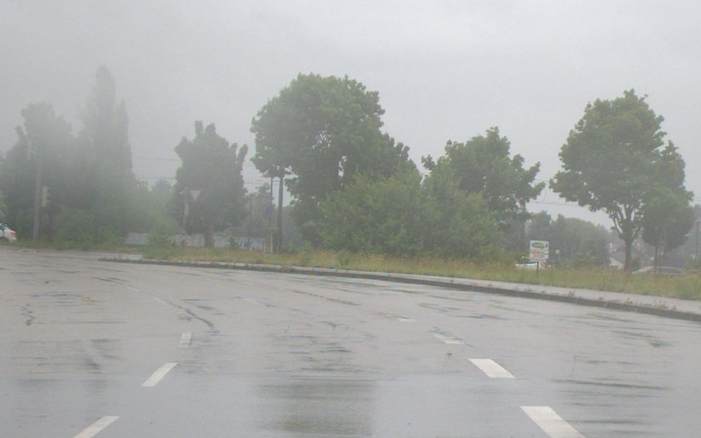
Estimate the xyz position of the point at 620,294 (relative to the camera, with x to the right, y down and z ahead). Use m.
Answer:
(5.81, 1.61, 48.36)

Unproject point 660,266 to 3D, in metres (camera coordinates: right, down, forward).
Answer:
(7.87, 1.19, 56.98)

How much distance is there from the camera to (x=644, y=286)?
5284 cm

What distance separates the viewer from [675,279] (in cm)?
5400

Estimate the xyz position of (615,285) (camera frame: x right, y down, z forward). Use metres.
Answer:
(6.45, 1.61, 54.55)

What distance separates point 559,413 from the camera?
1818cm

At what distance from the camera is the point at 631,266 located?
58188 millimetres

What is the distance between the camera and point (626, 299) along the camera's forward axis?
4742cm

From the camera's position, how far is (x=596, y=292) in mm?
49662

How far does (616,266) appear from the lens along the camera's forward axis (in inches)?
2355

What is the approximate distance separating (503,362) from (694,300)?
20632 mm

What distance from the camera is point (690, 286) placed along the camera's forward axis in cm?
5010

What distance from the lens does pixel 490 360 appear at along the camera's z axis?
24105 mm
